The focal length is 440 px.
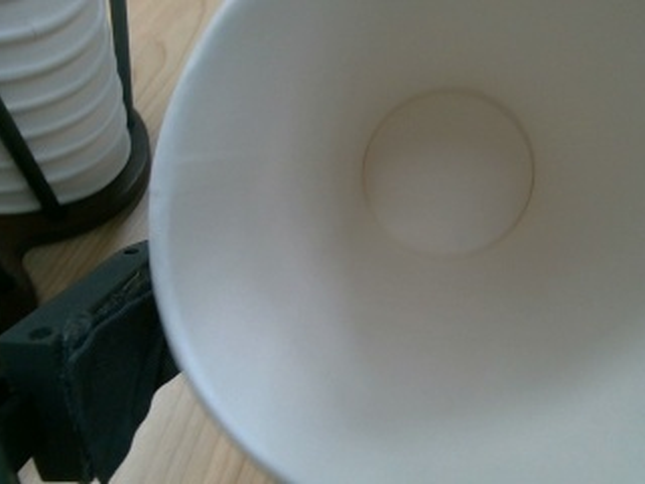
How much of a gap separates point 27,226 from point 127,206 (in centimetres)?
4.3

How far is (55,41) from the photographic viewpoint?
5.96 inches

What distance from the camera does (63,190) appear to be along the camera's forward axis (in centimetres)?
20.0

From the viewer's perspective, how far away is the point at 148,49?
293 millimetres

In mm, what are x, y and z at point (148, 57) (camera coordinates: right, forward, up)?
(-110, 289, 118)

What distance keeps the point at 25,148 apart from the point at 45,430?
148 mm

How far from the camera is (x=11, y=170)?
7.02 inches

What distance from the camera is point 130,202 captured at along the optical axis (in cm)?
22.9

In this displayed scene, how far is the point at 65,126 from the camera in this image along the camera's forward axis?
178mm

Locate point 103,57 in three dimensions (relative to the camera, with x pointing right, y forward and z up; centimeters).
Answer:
(-8.5, 17.9, 7.2)

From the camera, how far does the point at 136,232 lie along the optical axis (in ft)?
0.728

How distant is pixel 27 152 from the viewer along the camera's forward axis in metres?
0.171

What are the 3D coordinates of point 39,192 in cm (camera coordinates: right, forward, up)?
(-11.5, 18.9, 2.0)

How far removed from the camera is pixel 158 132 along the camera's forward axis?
0.847 ft
